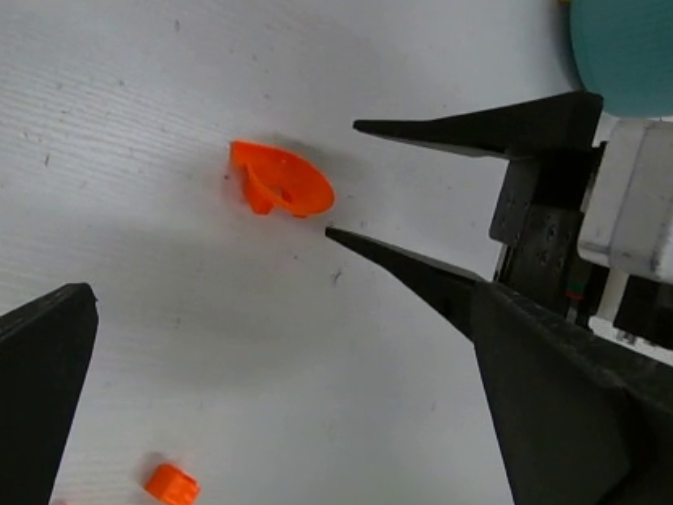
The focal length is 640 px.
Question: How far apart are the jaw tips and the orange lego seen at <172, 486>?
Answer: about 16.5 cm

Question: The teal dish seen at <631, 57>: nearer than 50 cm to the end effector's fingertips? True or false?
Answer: true

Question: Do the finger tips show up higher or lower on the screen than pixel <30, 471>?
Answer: higher

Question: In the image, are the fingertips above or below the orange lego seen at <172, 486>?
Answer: above

